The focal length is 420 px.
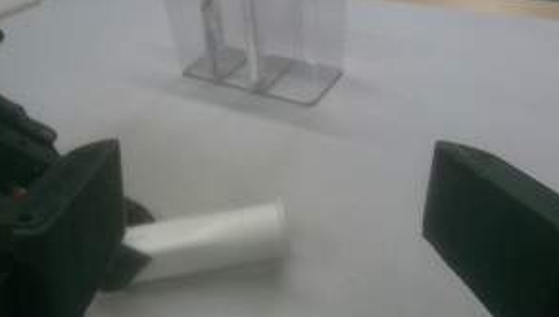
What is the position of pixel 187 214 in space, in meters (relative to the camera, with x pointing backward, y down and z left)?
(-0.233, 0.031, 0.052)

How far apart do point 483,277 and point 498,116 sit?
0.228m

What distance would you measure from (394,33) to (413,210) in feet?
0.697

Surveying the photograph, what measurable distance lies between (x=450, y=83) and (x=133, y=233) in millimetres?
247

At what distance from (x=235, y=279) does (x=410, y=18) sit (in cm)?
31.8

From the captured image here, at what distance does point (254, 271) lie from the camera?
20.4cm

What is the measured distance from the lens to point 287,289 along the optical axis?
196 millimetres

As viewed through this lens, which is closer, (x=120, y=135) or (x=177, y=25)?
(x=120, y=135)

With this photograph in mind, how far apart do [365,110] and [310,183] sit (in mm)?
82

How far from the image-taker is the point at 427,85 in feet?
1.035

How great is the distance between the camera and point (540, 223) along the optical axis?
0.072m

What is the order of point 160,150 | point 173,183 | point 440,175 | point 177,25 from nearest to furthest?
point 440,175
point 173,183
point 160,150
point 177,25

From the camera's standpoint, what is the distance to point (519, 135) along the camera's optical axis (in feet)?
0.878

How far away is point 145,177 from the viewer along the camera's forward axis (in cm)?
25.7

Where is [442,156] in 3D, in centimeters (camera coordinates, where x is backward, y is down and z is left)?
(-9.2, -0.1, -3.4)

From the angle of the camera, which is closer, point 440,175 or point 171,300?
point 440,175

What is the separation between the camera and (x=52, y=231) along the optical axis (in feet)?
0.200

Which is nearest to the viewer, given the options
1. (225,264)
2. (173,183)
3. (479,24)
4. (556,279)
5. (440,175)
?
(556,279)

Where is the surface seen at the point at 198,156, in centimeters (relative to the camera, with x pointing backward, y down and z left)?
(-27.1, -0.1, 5.3)

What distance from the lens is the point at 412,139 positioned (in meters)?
0.270

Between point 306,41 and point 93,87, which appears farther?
point 93,87

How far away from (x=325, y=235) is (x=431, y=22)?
0.270 m

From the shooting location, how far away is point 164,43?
405 mm
